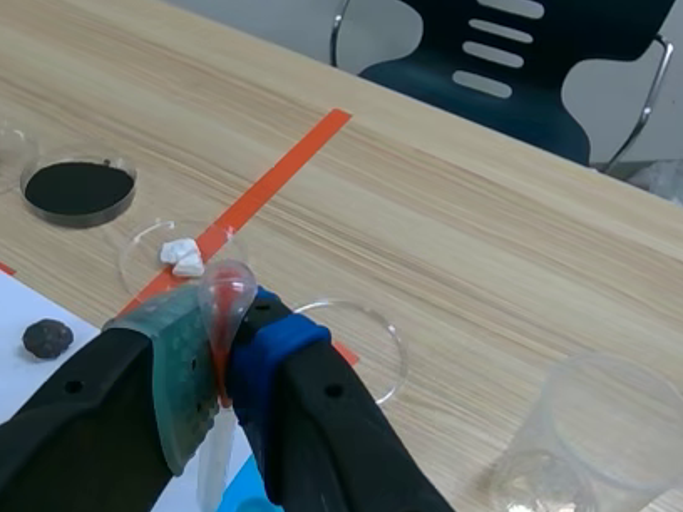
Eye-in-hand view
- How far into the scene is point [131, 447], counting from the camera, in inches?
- 3.6 inches
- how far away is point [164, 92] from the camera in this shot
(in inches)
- 24.0 inches
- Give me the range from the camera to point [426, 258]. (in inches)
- 20.1 inches
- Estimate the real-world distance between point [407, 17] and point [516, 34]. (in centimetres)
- 20.8 centimetres
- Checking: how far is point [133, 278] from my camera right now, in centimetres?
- 45.5 centimetres
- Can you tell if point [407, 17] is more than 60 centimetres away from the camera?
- yes
